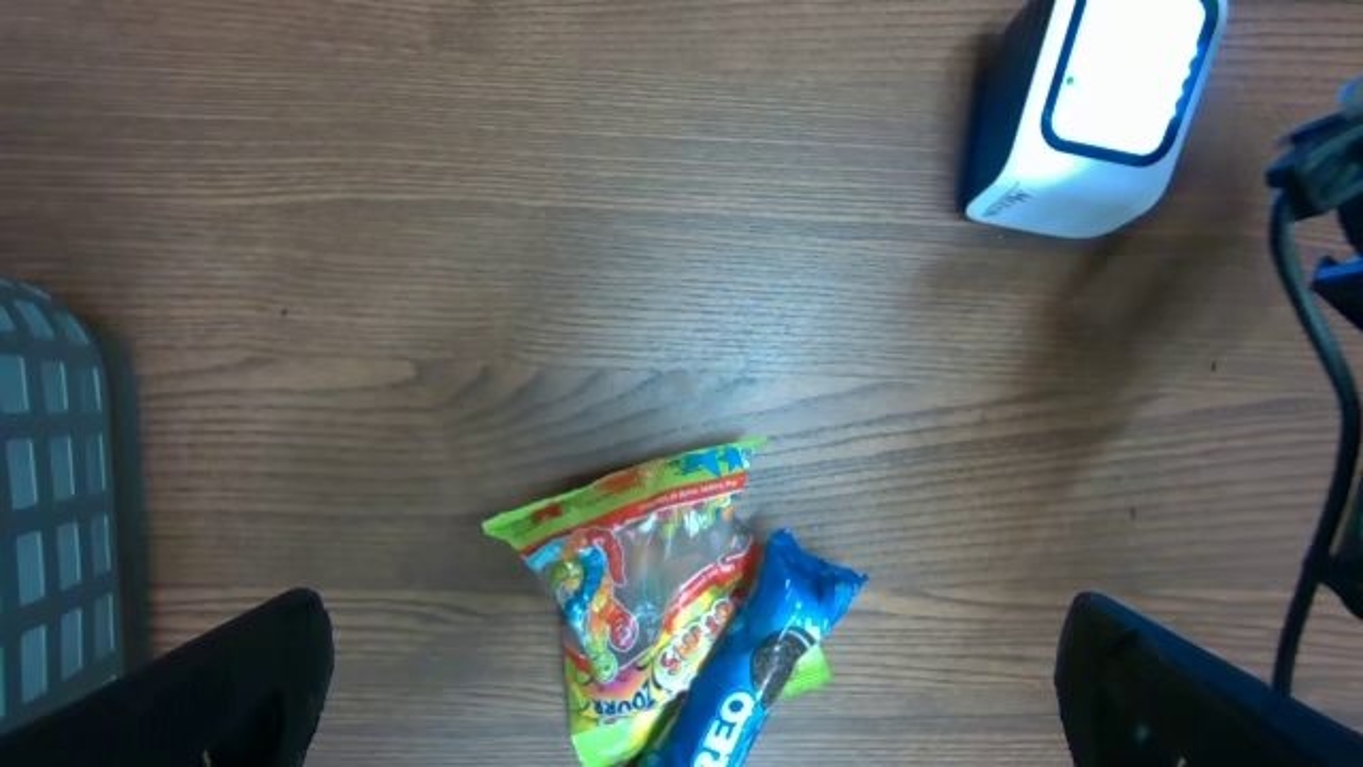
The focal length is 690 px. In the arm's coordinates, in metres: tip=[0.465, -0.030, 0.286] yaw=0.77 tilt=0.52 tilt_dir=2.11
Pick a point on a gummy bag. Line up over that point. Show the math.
Gummy bag: at (635, 546)
Spot straight below the gripper: (618, 477)
Error right in the image ~ 0.008 m
Error up in the image ~ -0.032 m
Image right, in the arm's axes = (cos(yaw), sin(yaw)) = (cos(0.77), sin(0.77)) = (0.718, 0.696)
Image up, in the arm's axes = (-sin(yaw), cos(yaw)) = (-0.696, 0.718)
Move = error right * image right + error up * image up = 0.008 * (0.718, 0.696) + (-0.032) * (-0.696, 0.718) = (0.028, -0.017) m
Target = tip + move = (0.465, -0.030) + (0.028, -0.017) = (0.493, -0.047) m
Distance to move = sqrt(0.028**2 + (-0.017)**2) = 0.033 m
Already lined up (within 0.02 m)? 0.033 >= 0.02, so no
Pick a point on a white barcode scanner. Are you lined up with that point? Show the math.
White barcode scanner: at (1091, 88)
Spot straight below the gripper: (618, 477)
Error right in the image ~ 0.231 m
Error up in the image ~ 0.195 m
Image right, in the arm's axes = (cos(yaw), sin(yaw)) = (cos(0.77), sin(0.77)) = (0.718, 0.696)
Image up, in the arm's axes = (-sin(yaw), cos(yaw)) = (-0.696, 0.718)
Move = error right * image right + error up * image up = 0.231 * (0.718, 0.696) + 0.195 * (-0.696, 0.718) = (0.030, 0.301) m
Target = tip + move = (0.465, -0.030) + (0.030, 0.301) = (0.495, 0.271) m
Distance to move = sqrt(0.030**2 + 0.301**2) = 0.302 m
Lined up (within 0.02 m)? 0.302 >= 0.02, so no
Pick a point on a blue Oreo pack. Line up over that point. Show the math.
Blue Oreo pack: at (801, 597)
Spot straight below the gripper: (618, 477)
Error right in the image ~ 0.090 m
Error up in the image ~ -0.058 m
Image right, in the arm's axes = (cos(yaw), sin(yaw)) = (cos(0.77), sin(0.77)) = (0.718, 0.696)
Image up, in the arm's axes = (-sin(yaw), cos(yaw)) = (-0.696, 0.718)
Move = error right * image right + error up * image up = 0.090 * (0.718, 0.696) + (-0.058) * (-0.696, 0.718) = (0.105, 0.021) m
Target = tip + move = (0.465, -0.030) + (0.105, 0.021) = (0.570, -0.009) m
Distance to move = sqrt(0.105**2 + 0.021**2) = 0.107 m
Already lined up (within 0.02 m)? 0.107 >= 0.02, so no
